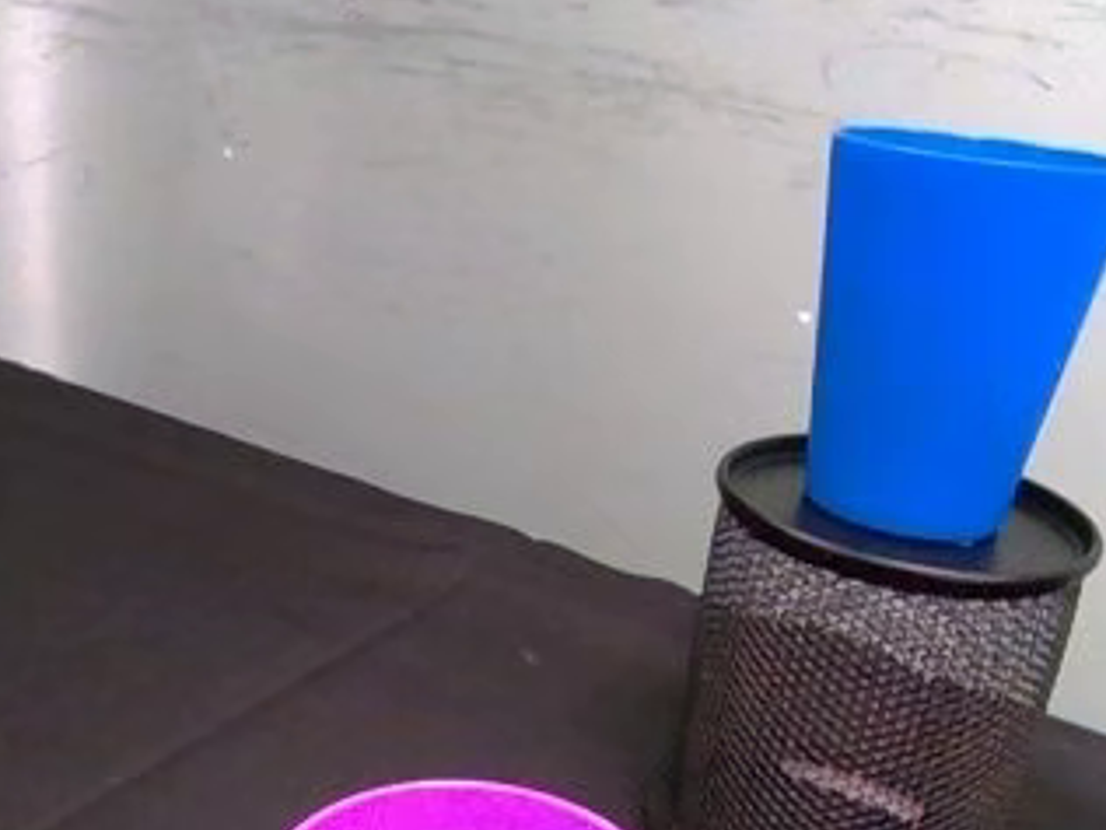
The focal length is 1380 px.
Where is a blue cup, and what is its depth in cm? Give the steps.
Pixel: (967, 250)
Edges: (821, 324), (1068, 352)
Size in pixels = √((1068 - 821)² + (352 - 324)²) = 249 px
Real size ≈ 4.9 cm
Depth = focal length · real size / size in pixels = 1380 · 4.9 / 249 = 27.2 cm
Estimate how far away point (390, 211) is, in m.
0.863
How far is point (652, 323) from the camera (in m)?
0.784
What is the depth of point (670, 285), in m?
0.771
